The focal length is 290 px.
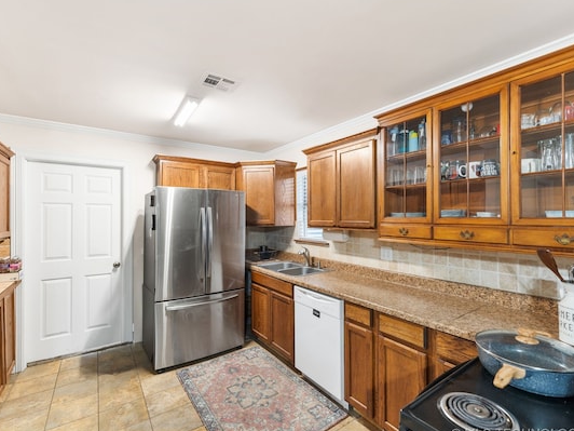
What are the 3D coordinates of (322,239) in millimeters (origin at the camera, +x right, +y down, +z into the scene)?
(430, 285, 3462)

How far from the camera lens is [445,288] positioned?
217 cm

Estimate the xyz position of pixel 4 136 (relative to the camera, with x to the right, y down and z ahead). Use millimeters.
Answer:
(-2745, -769, 3023)

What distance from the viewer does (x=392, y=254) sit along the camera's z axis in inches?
103

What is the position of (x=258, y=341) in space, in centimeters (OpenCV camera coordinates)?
(-33, 151, 350)

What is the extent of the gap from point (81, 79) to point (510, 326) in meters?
3.21

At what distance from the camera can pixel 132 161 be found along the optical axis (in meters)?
3.58

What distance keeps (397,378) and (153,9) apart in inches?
97.1

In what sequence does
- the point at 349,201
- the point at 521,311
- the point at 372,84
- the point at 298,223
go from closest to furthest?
the point at 521,311 → the point at 372,84 → the point at 349,201 → the point at 298,223

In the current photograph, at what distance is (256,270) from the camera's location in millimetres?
3416

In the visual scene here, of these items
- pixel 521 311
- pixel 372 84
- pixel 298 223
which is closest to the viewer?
pixel 521 311

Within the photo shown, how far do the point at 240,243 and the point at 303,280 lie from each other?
999mm

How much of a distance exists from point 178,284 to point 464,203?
103 inches

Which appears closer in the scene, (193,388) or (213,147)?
(193,388)

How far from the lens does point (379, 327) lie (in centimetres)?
195

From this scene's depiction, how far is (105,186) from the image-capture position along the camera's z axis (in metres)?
3.48

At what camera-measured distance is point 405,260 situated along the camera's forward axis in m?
2.51

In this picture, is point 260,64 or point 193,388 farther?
point 193,388

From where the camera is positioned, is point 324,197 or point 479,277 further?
point 324,197

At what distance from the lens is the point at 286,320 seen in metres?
2.88

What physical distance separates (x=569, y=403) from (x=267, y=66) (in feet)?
7.29

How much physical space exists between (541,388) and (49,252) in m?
4.07

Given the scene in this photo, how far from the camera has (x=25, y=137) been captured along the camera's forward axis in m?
3.09
